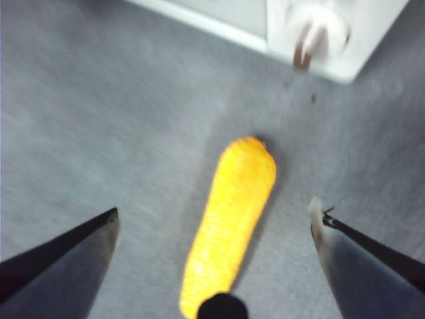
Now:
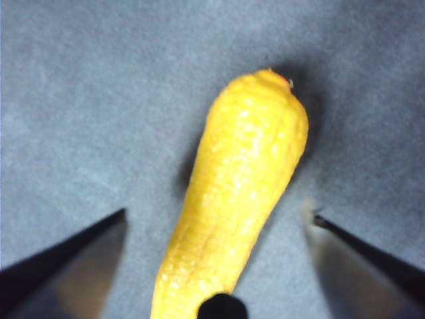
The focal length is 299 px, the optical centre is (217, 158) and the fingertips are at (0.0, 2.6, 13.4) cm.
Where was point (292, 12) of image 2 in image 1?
[265, 110]
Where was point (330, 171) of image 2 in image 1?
[295, 197]
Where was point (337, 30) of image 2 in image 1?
[291, 118]
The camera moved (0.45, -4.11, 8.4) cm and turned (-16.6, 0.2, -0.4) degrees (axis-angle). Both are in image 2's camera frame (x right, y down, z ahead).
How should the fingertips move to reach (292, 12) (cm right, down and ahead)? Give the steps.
In image 1: (265, 110)
Lens distortion: small
With the camera's turn undone = (265, 110) rotated by (16.6, -0.2, 0.4) degrees = (269, 14)
Disparity in x = 269 − 292 = -23 px
Pixels from centre = 269 − 217 = 52 px
Depth = (focal length × move right − pixels from centre × move ahead) ÷ disparity = (299 × 0.45 − 52 × 8.4) ÷ (-23) = (134.55 − 436.8) ÷ (-23) = -302.25 ÷ (-23) = 13.1 cm
Right of the camera = (x − centre x) × depth ÷ focal length = (292 − 217) × 13.1 ÷ 299 = 3.3 cm
Down from the camera = (y − centre y) × depth ÷ focal length = (12 − 158) × 13.1 ÷ 299 = -6.4 cm
Offset = (right, down, depth) − fingertips = (3.3, -6.4, 13.1) − (0.0, 2.6, 13.4) = (3.3, -9.0, -0.3) cm
Between the fingers? no
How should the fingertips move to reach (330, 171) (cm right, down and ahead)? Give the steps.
In image 1: (295, 197)
Lens distortion: small
With the camera's turn undone = (295, 197) rotated by (16.6, -0.2, 0.4) degrees = (294, 110)
Disparity in y = 110 − 171 = -61 px
Pixels from centre = 110 − 158 = -48 px
Depth = (focal length × move down − pixels from centre × move ahead) ÷ disparity = (299 × (-4.11) − (-48) × 8.4) ÷ (-61) = (-1228.89 − (-403.2)) ÷ (-61) = -825.69 ÷ (-61) = 13.5 cm
Right of the camera = (x − centre x) × depth ÷ focal length = (330 − 217) × 13.5 ÷ 299 = 5.1 cm
Down from the camera = (y − centre y) × depth ÷ focal length = (171 − 158) × 13.5 ÷ 299 = 0.6 cm
Offset = (right, down, depth) − fingertips = (5.1, 0.6, 13.5) − (0.0, 2.6, 13.4) = (5.1, -2.0, 0.1) cm
Between the fingers? no
